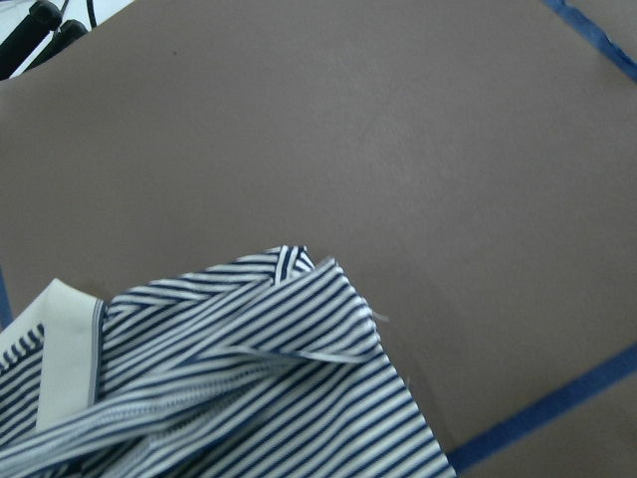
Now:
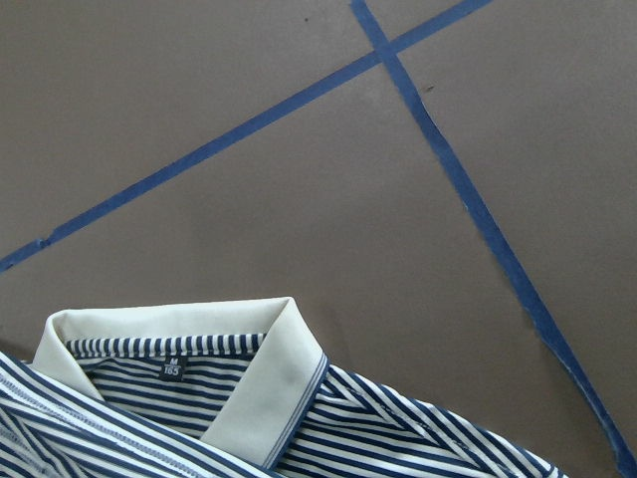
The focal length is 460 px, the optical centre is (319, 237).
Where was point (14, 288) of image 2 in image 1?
out of view
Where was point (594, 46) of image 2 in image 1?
out of view
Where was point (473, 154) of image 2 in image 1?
out of view
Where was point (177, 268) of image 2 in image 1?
out of view
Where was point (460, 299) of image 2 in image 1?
out of view
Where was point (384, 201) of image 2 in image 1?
out of view
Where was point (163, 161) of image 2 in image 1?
[492, 414]
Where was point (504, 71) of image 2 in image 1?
out of view
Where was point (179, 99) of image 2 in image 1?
[490, 312]
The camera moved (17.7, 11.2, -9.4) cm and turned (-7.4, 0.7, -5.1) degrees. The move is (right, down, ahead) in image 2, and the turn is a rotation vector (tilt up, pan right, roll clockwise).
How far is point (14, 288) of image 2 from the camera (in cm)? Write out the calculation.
In image 1: out of view, so can't triangulate
Depth ~ 32.0 cm
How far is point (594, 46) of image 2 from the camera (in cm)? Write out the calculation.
In image 1: out of view, so can't triangulate
Depth ~ 26.3 cm
